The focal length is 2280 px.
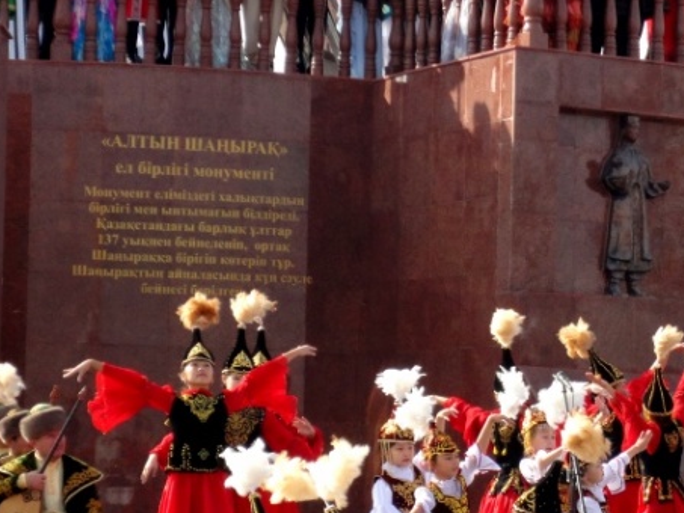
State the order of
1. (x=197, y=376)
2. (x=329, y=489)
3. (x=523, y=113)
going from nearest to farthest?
1. (x=329, y=489)
2. (x=197, y=376)
3. (x=523, y=113)

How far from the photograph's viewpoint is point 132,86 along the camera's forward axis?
1916 cm

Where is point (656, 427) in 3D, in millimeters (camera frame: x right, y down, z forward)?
(2055, 1121, 14835)

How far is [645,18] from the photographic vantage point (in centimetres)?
1892

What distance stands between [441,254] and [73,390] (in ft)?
10.6

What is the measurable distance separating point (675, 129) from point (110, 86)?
471cm

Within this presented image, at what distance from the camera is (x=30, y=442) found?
13964mm

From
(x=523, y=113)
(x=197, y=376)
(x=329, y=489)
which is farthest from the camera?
(x=523, y=113)

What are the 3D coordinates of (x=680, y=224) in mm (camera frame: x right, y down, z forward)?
(2810, -272, 18871)

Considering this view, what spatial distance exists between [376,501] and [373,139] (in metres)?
6.03

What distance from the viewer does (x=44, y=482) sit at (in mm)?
13772

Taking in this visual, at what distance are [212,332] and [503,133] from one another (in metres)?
2.95

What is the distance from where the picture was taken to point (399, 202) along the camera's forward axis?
64.0 feet

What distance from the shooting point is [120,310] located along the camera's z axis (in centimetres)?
1903

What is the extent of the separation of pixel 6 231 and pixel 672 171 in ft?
18.2

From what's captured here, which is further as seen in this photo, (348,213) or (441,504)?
(348,213)

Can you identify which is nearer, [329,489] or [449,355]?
[329,489]

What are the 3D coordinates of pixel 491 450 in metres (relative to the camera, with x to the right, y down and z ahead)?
(0.98, 1.28, 14.99)

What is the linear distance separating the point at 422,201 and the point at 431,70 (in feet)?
3.62

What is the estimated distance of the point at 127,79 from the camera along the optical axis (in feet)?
62.8

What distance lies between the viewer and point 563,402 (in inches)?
481

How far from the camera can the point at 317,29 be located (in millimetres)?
19492

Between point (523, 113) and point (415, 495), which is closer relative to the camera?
point (415, 495)
